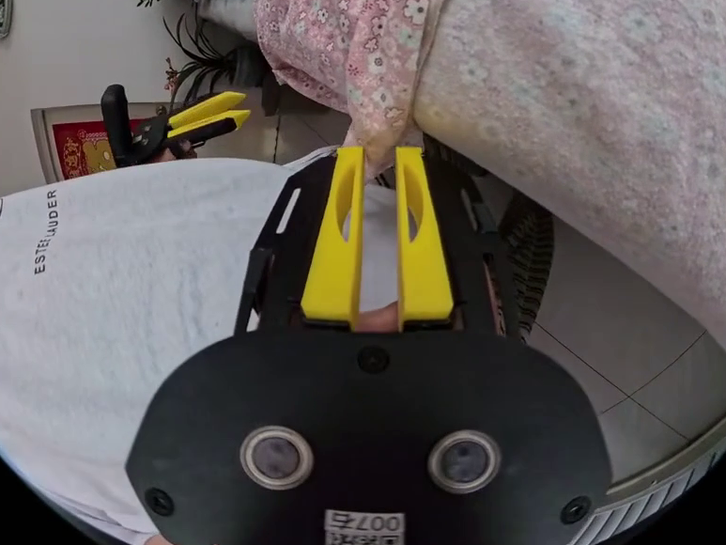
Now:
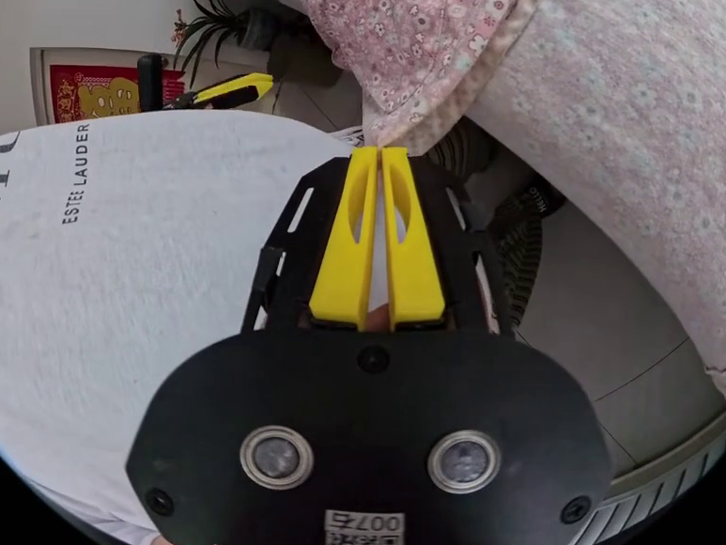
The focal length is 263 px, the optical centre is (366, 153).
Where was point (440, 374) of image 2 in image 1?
on the gripper
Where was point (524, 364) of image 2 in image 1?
on the gripper
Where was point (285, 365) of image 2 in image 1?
on the gripper
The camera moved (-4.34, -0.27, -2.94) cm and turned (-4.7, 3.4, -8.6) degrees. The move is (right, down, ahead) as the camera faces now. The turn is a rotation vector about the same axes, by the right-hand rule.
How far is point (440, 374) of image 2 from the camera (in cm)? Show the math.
Same point in image 1: it moves with the camera, so can't triangulate
Depth ≈ 4.0 cm
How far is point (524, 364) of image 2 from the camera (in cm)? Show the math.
Same point in image 1: it moves with the camera, so can't triangulate
Depth ≈ 3.8 cm
